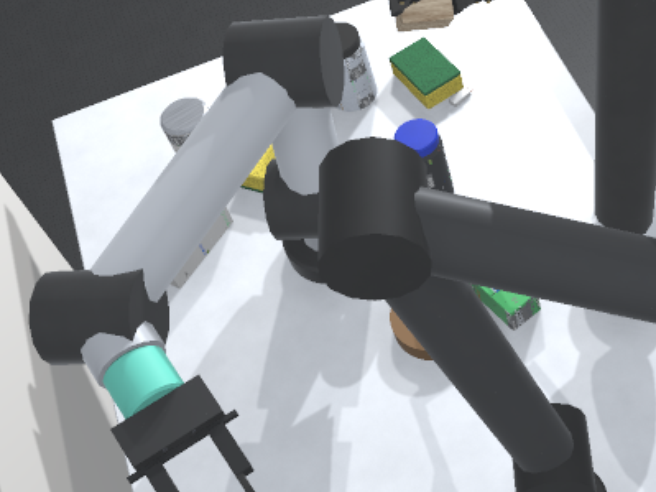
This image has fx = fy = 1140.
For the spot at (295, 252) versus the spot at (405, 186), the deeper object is the spot at (295, 252).
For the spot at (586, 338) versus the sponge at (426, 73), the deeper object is the sponge at (426, 73).
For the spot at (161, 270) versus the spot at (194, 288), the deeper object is the spot at (194, 288).
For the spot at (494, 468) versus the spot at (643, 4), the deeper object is the spot at (494, 468).
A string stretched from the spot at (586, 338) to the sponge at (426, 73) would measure 0.48 metres.
